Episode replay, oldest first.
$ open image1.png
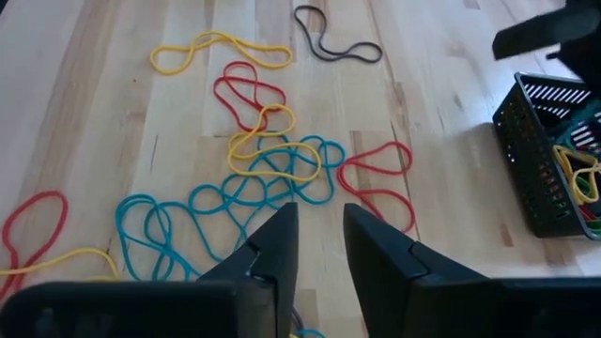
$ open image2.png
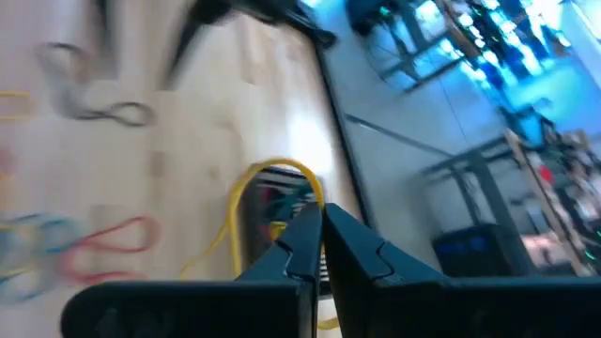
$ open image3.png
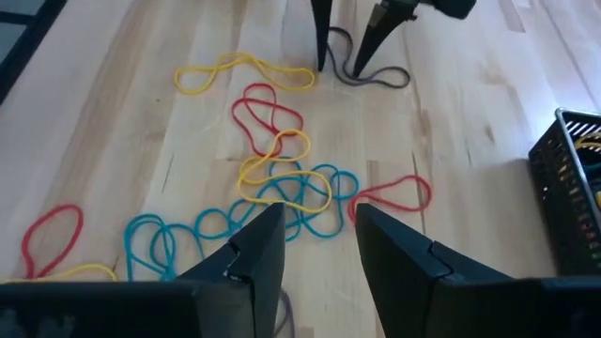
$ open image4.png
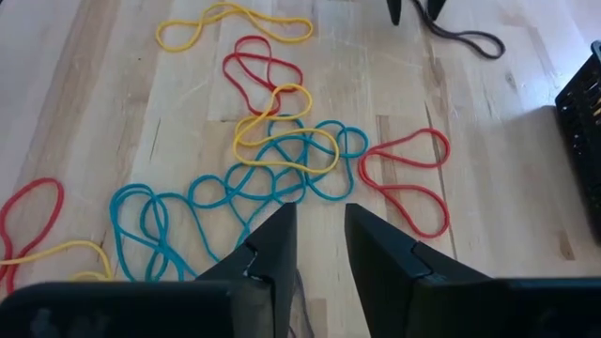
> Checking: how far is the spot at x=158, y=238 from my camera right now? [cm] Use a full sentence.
The camera sees the spot at x=158, y=238 at a depth of 19.3 centimeters.
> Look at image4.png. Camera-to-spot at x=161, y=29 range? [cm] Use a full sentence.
The picture puts the spot at x=161, y=29 at a depth of 26.3 centimeters.
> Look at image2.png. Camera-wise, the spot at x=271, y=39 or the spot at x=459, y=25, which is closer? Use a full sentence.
Out of the spot at x=271, y=39 and the spot at x=459, y=25, closest to the camera is the spot at x=271, y=39.
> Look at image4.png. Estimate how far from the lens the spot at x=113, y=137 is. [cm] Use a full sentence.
The distance from the camera to the spot at x=113, y=137 is 21.9 centimeters.
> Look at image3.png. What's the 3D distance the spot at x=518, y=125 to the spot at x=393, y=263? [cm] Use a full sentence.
Measured point to point, the spot at x=518, y=125 and the spot at x=393, y=263 are 31.2 centimeters apart.
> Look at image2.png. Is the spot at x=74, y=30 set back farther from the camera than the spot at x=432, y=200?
no
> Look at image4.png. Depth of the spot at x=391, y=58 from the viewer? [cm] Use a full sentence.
The distance from the camera to the spot at x=391, y=58 is 26.9 centimeters.
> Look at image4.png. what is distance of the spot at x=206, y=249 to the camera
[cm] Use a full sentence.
From the lens, the spot at x=206, y=249 is about 19.3 centimeters away.
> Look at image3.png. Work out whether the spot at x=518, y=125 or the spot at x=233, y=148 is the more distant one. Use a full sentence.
Looking at the spot at x=518, y=125 and the spot at x=233, y=148, the one further back is the spot at x=518, y=125.
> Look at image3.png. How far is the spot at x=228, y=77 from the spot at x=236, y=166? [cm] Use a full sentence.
From the spot at x=228, y=77 to the spot at x=236, y=166 it is 9.9 centimeters.
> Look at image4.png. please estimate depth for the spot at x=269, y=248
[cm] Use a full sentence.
The distance between the lens and the spot at x=269, y=248 is 7.0 centimeters.
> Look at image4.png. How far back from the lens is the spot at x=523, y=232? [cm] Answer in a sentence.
The distance between the camera and the spot at x=523, y=232 comes out to 21.4 centimeters.
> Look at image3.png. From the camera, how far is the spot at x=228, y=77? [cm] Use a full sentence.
The spot at x=228, y=77 has a depth from the camera of 29.9 centimeters.
